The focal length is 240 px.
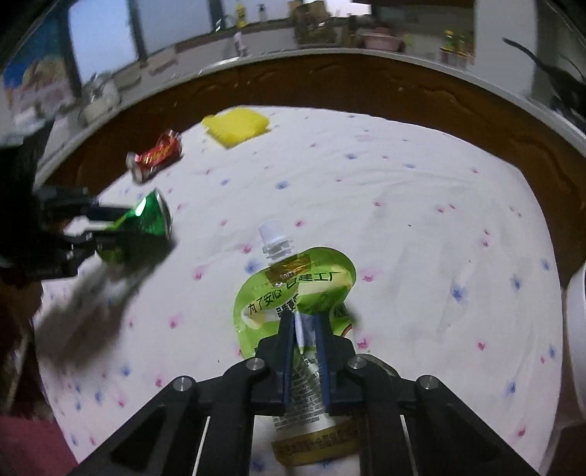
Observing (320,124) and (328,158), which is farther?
(320,124)

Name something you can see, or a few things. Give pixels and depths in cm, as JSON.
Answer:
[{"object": "green drink pouch", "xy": [297, 291], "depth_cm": 12.6}]

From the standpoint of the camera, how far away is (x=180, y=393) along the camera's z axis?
6.0 cm

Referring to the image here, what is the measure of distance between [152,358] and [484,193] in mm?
366

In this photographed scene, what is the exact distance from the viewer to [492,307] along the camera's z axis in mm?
127

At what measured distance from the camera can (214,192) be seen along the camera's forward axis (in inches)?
10.32

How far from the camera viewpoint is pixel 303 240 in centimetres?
19.5

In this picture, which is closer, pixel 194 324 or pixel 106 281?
pixel 194 324

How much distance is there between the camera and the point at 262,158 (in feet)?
0.996

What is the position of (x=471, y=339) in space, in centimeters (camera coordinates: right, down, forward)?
(12.0, 6.6, 11.6)

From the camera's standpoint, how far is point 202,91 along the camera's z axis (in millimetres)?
1042

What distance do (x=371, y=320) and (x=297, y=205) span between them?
0.420 feet

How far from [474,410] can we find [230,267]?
20.6 centimetres

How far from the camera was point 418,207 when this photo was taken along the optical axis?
0.682 ft

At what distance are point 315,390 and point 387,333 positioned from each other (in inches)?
2.44

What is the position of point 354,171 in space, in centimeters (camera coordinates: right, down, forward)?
(6.9, -7.6, 25.8)

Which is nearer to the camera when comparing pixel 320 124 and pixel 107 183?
pixel 320 124

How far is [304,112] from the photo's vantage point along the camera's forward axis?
0.429 m
